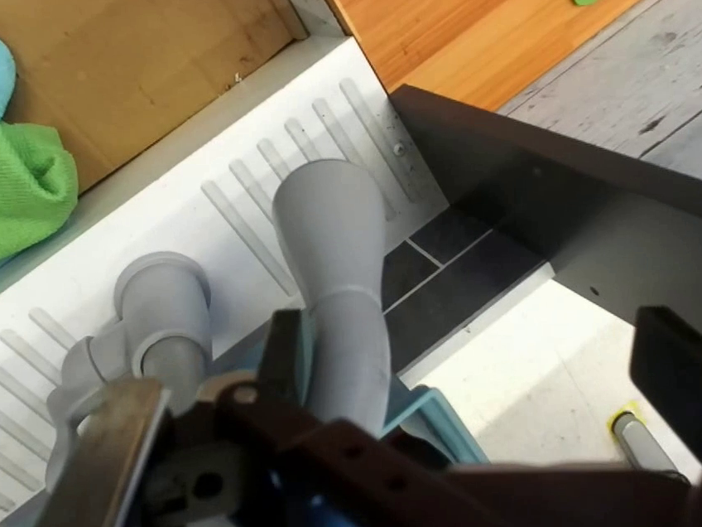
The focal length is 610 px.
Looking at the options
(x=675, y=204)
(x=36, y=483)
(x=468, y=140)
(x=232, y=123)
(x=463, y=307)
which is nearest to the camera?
(x=675, y=204)

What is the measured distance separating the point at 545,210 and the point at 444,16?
14.0 cm

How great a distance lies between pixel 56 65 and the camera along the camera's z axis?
1.195 feet

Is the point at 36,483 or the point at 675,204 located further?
the point at 36,483

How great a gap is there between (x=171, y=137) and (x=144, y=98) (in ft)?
0.103

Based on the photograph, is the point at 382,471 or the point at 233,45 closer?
the point at 382,471

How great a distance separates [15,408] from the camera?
13.30 inches

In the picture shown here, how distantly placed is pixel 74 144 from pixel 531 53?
0.281 metres

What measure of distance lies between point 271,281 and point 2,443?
0.173 meters

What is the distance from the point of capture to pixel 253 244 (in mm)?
341

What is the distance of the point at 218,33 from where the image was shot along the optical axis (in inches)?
15.07

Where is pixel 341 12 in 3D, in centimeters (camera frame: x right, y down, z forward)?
(-0.5, -12.6, 30.7)

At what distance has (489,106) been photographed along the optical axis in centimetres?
34.7

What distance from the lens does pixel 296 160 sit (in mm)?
329

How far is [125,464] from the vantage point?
9.4 cm

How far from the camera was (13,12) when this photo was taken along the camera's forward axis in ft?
1.141

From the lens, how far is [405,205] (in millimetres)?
355

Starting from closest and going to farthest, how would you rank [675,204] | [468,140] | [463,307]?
[675,204]
[468,140]
[463,307]

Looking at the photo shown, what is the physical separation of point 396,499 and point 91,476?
0.151 feet

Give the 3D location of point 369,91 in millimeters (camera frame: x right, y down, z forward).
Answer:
(10, -92, 326)

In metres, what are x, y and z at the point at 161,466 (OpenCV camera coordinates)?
(-0.032, 0.035, 0.104)

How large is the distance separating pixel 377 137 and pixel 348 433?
26.0 cm

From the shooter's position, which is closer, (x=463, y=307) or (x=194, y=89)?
(x=463, y=307)
